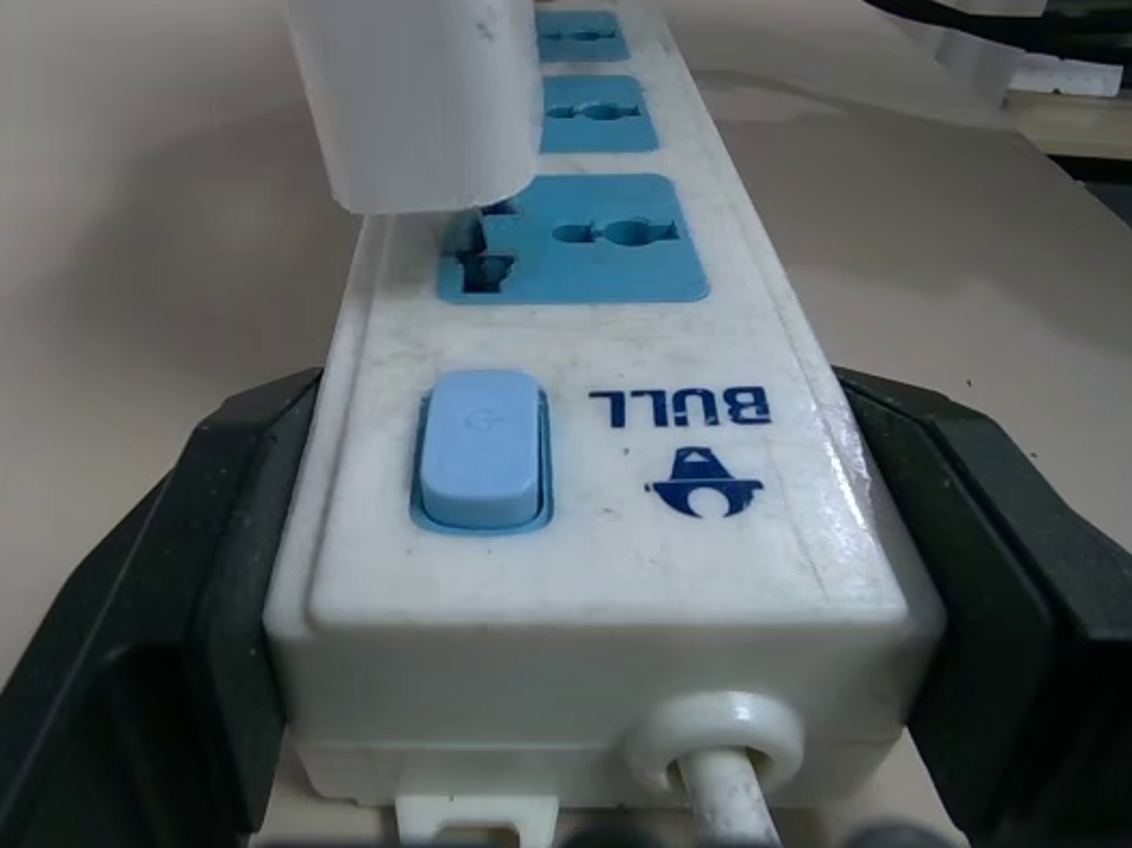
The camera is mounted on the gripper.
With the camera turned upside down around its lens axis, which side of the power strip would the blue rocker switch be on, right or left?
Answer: Right
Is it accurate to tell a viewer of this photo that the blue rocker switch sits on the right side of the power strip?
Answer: No
